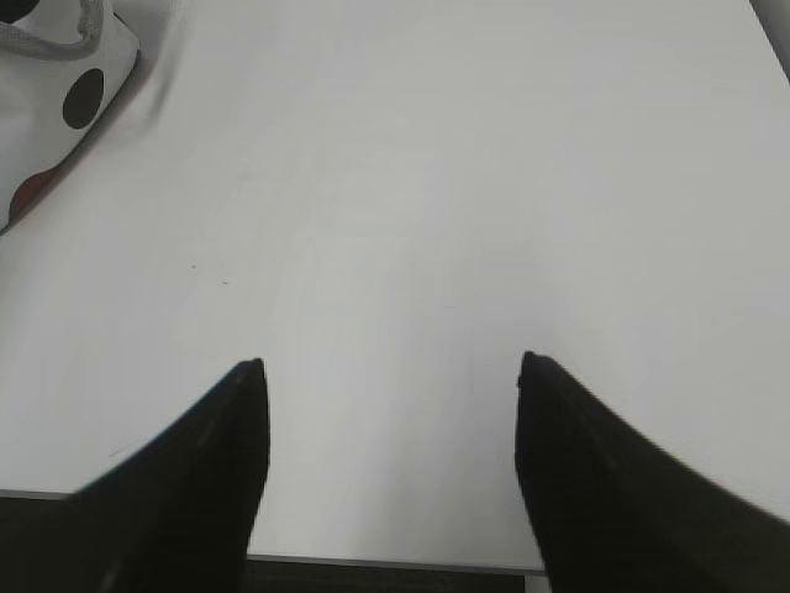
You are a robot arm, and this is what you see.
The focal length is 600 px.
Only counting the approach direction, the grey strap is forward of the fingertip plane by 31 cm.
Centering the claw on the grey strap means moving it 22 cm to the left and 5 cm up.
